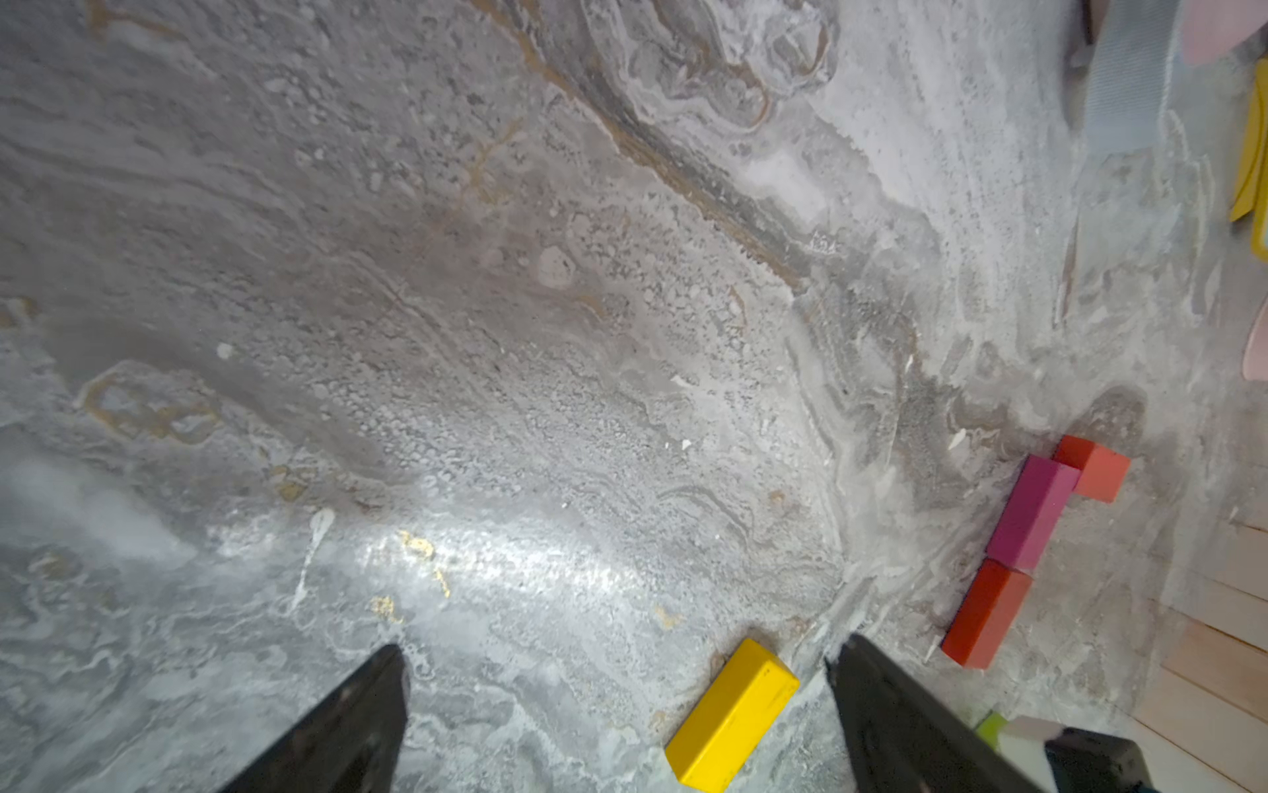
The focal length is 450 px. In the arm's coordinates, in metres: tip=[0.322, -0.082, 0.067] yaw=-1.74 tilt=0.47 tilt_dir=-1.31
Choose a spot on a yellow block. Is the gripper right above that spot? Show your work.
Yellow block: at (710, 747)
Where the gripper would land: (554, 532)
Gap right in the image ≈ 0.057 m
Gap up in the image ≈ -0.101 m
Image right, in the arm's axes = (cos(yaw), sin(yaw)) = (cos(-1.74), sin(-1.74)) = (-0.168, -0.986)
Image up, in the arm's axes = (-sin(yaw), cos(yaw)) = (0.986, -0.168)
Move = gap right × image right + gap up × image up = 0.057 × (-0.168, -0.986) + (-0.101) × (0.986, -0.168) = (-0.109, -0.039) m
New position = tip + move = (0.322, -0.082) + (-0.109, -0.039) = (0.213, -0.121) m
Length of the move = √((-0.109)² + (-0.039)²) = 0.116 m
Lined up (within 0.02 m)? 0.116 ≥ 0.02, so no
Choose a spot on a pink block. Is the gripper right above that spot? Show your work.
Pink block: at (1045, 486)
Where the gripper would land: (554, 532)
Gap right in the image ≈ 0.273 m
Gap up in the image ≈ -0.034 m (measured parallel to the ground, though from here the point appears above the landing spot)
Image right, in the arm's axes = (cos(yaw), sin(yaw)) = (cos(-1.74), sin(-1.74)) = (-0.168, -0.986)
Image up, in the arm's axes = (-sin(yaw), cos(yaw)) = (0.986, -0.168)
Move = gap right × image right + gap up × image up = 0.273 × (-0.168, -0.986) + (-0.034) × (0.986, -0.168) = (-0.079, -0.263) m
New position = tip + move = (0.322, -0.082) + (-0.079, -0.263) = (0.243, -0.345) m
Length of the move = √((-0.079)² + (-0.263)²) = 0.275 m
Lined up (within 0.02 m)? 0.275 ≥ 0.02, so no
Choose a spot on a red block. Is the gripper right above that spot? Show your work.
Red block: at (997, 593)
Where the gripper would land: (554, 532)
Gap right in the image ≈ 0.253 m
Gap up in the image ≈ -0.094 m
Image right, in the arm's axes = (cos(yaw), sin(yaw)) = (cos(-1.74), sin(-1.74)) = (-0.168, -0.986)
Image up, in the arm's axes = (-sin(yaw), cos(yaw)) = (0.986, -0.168)
Move = gap right × image right + gap up × image up = 0.253 × (-0.168, -0.986) + (-0.094) × (0.986, -0.168) = (-0.135, -0.234) m
New position = tip + move = (0.322, -0.082) + (-0.135, -0.234) = (0.187, -0.316) m
Length of the move = √((-0.135)² + (-0.234)²) = 0.270 m
Lined up (within 0.02 m)? 0.270 ≥ 0.02, so no
